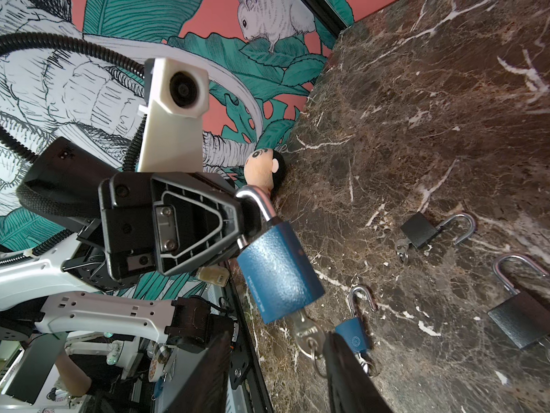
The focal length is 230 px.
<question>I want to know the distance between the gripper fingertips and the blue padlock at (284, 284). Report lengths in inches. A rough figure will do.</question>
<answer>1 in</answer>
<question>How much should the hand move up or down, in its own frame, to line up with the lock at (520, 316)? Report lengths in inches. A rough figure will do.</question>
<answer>down by 2 in</answer>
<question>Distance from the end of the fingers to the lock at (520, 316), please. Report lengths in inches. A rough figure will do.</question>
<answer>8 in</answer>
